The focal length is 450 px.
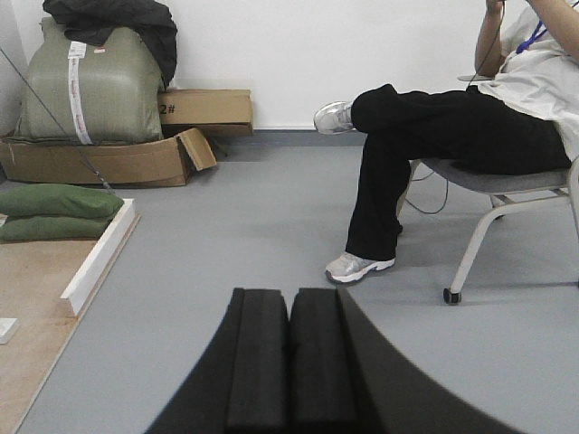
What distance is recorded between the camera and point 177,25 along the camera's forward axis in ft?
7.950

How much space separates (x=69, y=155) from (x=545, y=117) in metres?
1.952

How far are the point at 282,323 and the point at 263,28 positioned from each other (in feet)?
8.253

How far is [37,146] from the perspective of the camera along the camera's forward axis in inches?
82.96

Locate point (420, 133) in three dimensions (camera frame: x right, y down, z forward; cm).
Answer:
(35.8, -19.2, 122.7)

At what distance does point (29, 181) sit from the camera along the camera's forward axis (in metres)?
2.270

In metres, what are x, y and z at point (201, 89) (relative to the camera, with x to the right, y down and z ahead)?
(-0.495, -0.646, 2.548)

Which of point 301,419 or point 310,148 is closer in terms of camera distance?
point 301,419

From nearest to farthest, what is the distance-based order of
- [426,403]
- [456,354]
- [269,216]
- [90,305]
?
[426,403] < [456,354] < [90,305] < [269,216]

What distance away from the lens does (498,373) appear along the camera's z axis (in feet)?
4.016

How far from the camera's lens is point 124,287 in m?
1.559

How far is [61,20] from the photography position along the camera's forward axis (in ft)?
7.015

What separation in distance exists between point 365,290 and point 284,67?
1.483 m

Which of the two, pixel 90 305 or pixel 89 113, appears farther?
pixel 89 113

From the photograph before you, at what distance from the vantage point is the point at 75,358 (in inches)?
50.26

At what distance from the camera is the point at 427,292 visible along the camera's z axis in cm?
152.6

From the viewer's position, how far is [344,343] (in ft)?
0.329

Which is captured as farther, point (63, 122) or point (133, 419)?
point (63, 122)

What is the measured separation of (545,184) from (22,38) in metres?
2.616

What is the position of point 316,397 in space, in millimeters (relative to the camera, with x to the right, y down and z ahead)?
(5, 37, 86)

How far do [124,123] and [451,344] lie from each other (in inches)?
63.73

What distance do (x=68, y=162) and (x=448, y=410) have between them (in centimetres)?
234.5

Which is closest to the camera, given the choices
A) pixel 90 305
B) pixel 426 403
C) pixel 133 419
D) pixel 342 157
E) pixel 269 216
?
pixel 426 403
